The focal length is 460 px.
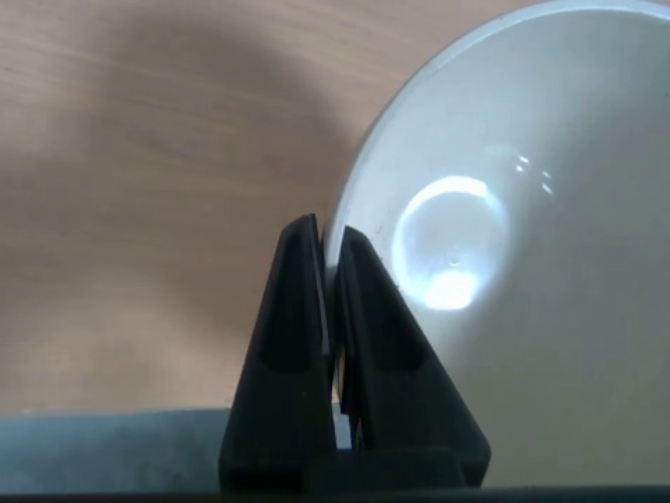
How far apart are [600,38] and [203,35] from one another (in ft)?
0.556

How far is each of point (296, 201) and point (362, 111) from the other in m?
0.079

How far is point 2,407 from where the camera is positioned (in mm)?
127

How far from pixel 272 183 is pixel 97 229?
0.264 feet

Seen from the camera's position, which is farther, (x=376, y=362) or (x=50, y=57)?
(x=50, y=57)

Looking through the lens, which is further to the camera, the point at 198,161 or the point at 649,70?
the point at 198,161

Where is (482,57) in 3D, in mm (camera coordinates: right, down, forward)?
(40, -53, 128)

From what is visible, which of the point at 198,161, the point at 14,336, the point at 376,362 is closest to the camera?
the point at 376,362

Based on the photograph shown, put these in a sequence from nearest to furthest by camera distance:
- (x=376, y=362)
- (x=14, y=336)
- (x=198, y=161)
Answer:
(x=376, y=362) → (x=14, y=336) → (x=198, y=161)

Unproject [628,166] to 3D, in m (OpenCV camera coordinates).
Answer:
(0.099, -0.029, 0.162)

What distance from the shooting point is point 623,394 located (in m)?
0.165

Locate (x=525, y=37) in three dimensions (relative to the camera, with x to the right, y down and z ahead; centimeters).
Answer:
(5.0, -5.6, 12.4)

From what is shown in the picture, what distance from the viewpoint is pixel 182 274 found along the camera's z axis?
17.2 cm

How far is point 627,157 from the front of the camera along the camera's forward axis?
161 mm

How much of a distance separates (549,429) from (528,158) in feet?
0.313

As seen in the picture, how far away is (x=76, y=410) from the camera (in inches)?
5.45

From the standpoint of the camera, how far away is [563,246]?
0.587 feet

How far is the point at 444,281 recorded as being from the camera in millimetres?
178

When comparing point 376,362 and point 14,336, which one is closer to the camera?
point 376,362

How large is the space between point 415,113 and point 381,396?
0.091 meters

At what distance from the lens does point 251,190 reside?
202 mm

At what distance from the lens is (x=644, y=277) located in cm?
17.0

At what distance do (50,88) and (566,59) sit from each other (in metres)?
0.180
